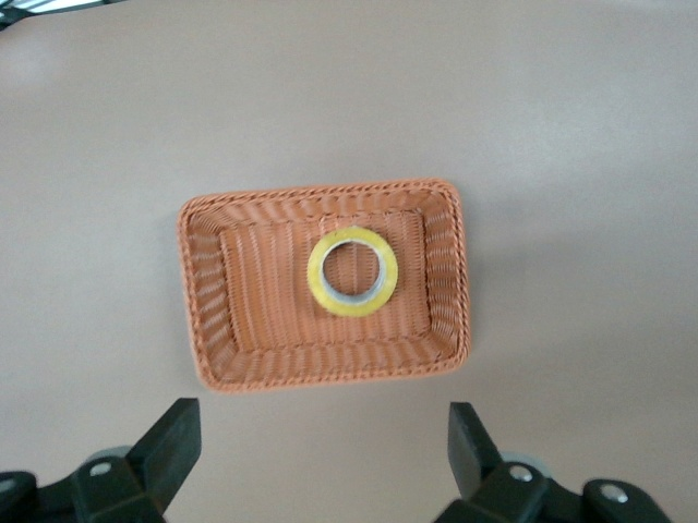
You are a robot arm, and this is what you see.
[request] Need depth of the spot at (618, 265) from the camera.
[reply] 0.599 metres
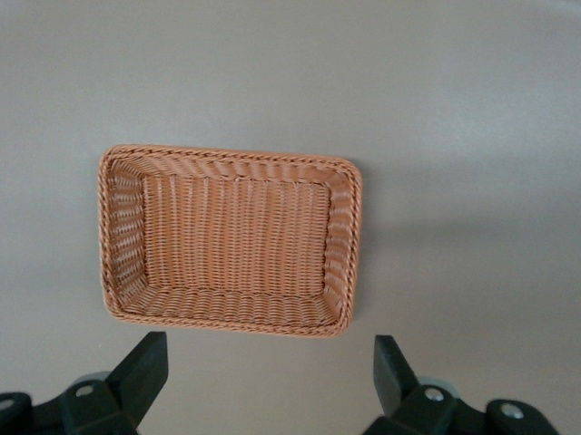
[request] Need depth of the spot at (196, 233) from the camera.
[reply] 0.523 metres
